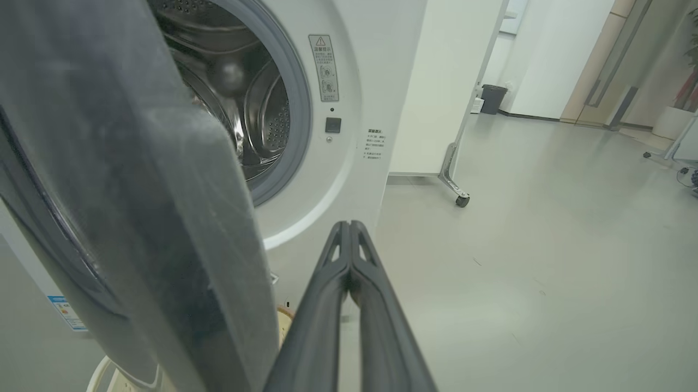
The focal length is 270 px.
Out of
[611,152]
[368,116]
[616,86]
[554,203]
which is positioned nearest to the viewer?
[368,116]

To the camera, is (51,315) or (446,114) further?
(446,114)

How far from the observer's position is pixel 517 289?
0.772 m

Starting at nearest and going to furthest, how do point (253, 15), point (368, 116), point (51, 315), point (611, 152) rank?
point (253, 15) → point (368, 116) → point (51, 315) → point (611, 152)

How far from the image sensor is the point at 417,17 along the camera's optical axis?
307 mm

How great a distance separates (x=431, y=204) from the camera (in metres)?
1.139

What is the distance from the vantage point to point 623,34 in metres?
2.640

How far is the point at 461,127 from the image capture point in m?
1.162

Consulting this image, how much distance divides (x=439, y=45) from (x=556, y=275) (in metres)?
0.872

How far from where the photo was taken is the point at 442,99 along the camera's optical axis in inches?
42.18

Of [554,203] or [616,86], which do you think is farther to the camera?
[616,86]

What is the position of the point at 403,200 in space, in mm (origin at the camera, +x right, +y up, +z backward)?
(238, -49, -1136)

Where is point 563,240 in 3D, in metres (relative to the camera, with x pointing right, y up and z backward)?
(0.828, -0.199, -1.009)

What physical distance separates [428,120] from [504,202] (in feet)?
1.751

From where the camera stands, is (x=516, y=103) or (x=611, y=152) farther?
(x=516, y=103)

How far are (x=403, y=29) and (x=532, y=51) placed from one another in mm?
3454

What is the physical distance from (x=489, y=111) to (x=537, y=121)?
21.14 inches

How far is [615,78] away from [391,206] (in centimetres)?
359.1

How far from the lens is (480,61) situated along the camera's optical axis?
1.029m

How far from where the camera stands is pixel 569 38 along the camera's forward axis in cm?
272.7

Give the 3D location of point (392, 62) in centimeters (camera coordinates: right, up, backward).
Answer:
(5.5, 15.5, -32.7)

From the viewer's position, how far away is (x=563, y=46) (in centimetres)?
277.2

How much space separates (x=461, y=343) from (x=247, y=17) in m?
0.729
